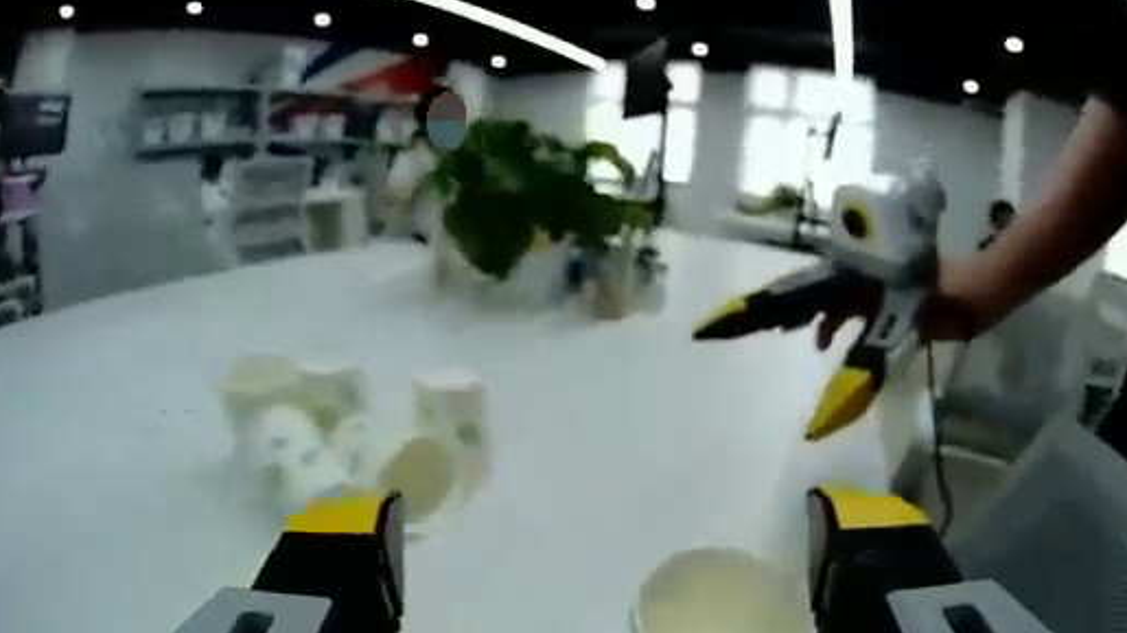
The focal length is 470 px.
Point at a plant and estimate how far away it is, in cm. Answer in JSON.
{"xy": [515, 182], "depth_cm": 64.3}
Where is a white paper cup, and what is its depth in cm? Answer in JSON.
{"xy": [723, 627], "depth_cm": 14.2}
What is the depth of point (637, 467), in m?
0.369
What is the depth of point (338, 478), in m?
0.238
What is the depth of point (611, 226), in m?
0.707
